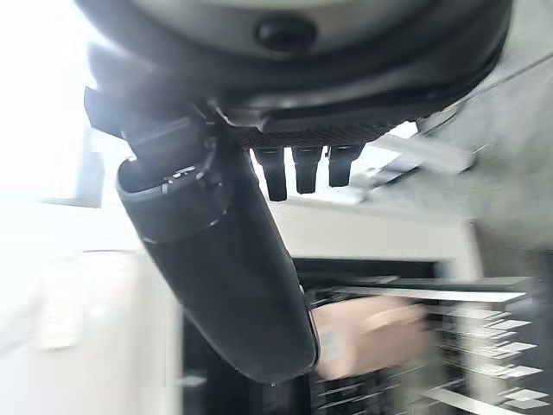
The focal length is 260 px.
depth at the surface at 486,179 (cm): 62.2
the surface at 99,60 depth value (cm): 4.5
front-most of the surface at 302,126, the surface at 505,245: surface at 302,126
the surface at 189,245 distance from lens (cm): 6.0
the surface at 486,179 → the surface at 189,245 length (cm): 77.4
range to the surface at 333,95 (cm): 4.9
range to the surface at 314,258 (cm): 44.2
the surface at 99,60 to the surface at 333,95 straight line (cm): 4.2
